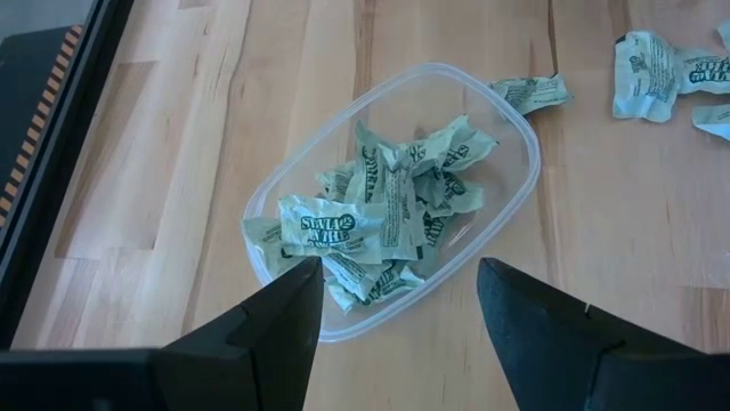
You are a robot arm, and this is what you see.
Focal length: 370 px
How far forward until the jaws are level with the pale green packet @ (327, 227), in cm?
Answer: About 6.3 cm, forward only.
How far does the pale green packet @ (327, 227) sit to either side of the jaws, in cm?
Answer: Should be 2.9 cm to the left.
